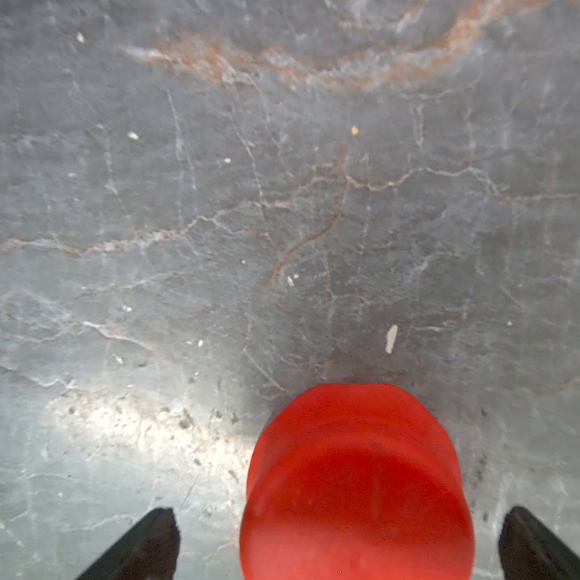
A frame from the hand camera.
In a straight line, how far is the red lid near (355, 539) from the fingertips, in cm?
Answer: 0.9
